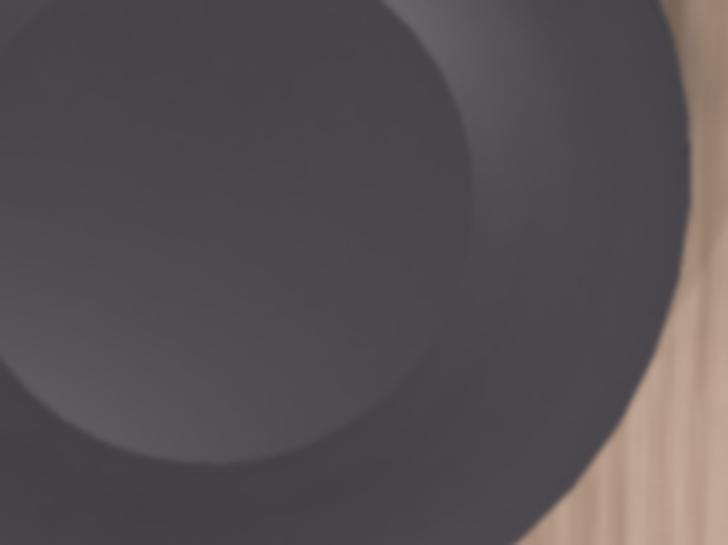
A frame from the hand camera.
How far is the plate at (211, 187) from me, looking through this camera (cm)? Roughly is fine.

29 centimeters.

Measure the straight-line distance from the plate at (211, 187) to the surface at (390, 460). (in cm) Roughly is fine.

8 centimeters.

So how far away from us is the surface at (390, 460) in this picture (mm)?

308 millimeters.

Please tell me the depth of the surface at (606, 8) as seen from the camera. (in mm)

288 millimeters.

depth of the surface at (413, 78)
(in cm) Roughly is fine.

29 centimeters.

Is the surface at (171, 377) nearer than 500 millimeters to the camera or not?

Yep.

